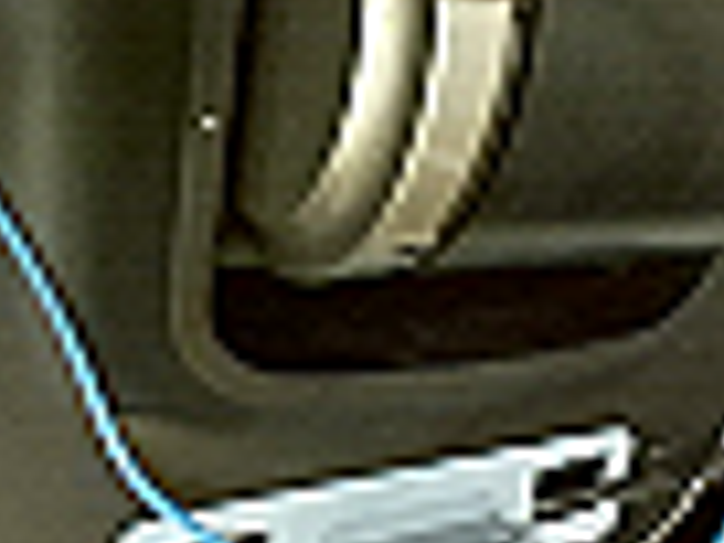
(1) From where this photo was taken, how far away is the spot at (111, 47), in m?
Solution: Roughly 0.232m.
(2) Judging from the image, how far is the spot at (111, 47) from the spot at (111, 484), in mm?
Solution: 127mm or so.
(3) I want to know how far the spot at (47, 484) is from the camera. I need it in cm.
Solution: Its depth is about 27.1cm.
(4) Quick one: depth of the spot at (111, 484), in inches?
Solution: Depth: 11.1in.
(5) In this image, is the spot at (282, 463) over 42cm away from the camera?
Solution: No
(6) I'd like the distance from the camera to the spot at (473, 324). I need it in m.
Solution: Approximately 0.326m.
